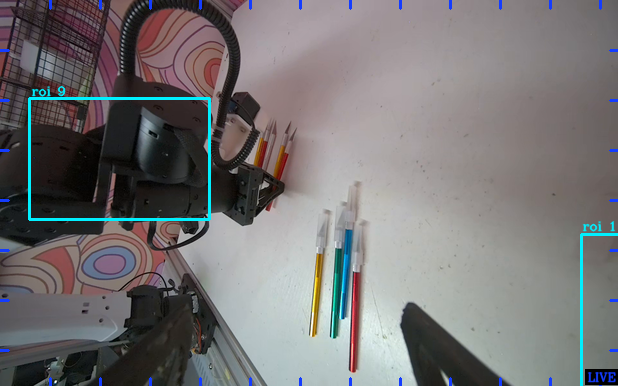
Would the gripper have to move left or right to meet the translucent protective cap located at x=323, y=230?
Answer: Right.
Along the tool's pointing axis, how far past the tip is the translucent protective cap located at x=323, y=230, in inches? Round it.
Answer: 7 inches.
